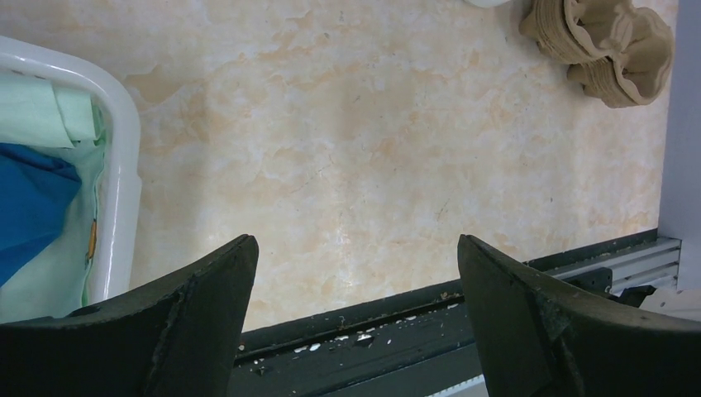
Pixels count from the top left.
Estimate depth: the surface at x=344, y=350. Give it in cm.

41.1 centimetres.

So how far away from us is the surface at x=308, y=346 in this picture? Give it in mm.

393 millimetres.

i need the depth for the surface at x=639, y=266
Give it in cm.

63.4 centimetres.

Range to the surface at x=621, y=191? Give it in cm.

58.8 centimetres.

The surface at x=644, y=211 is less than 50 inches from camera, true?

Yes.

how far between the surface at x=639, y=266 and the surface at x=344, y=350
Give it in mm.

570 millimetres.

